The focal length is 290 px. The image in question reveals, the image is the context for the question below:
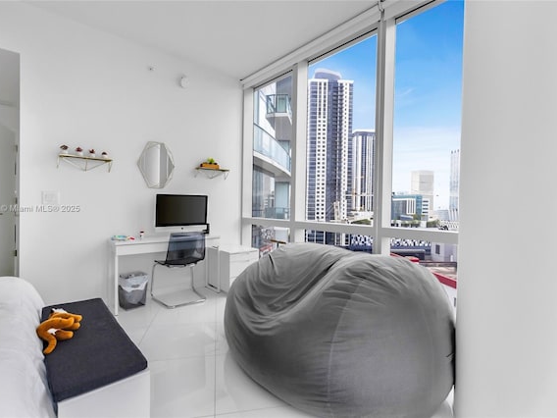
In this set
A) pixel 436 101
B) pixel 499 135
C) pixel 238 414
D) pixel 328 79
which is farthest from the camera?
pixel 328 79

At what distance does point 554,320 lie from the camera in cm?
116

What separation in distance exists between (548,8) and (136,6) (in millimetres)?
3114

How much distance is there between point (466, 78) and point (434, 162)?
143 centimetres

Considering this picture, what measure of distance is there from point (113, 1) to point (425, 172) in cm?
334

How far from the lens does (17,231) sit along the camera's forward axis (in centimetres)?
299

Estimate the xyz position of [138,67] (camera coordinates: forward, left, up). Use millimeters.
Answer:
(3413, 1653, 1672)

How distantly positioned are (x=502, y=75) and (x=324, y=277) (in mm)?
1399

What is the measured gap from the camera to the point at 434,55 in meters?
2.75

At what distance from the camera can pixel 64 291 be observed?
2.95 m

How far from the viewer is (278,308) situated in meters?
2.01

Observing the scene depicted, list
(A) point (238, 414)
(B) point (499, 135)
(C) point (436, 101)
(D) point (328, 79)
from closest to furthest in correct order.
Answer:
1. (B) point (499, 135)
2. (A) point (238, 414)
3. (C) point (436, 101)
4. (D) point (328, 79)

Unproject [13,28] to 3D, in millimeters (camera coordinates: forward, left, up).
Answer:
(2603, 2430, 1647)

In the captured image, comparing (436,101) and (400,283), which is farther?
(436,101)

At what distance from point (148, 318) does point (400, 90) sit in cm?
336

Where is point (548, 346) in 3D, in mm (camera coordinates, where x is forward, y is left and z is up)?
(1169, -1034, -529)

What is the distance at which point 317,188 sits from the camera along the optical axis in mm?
3779

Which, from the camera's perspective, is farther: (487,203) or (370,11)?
(370,11)

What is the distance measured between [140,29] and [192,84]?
0.87 meters

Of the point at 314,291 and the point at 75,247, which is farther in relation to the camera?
the point at 75,247

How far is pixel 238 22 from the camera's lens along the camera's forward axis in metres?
3.03

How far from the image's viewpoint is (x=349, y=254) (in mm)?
2144

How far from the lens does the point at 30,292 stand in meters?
1.77
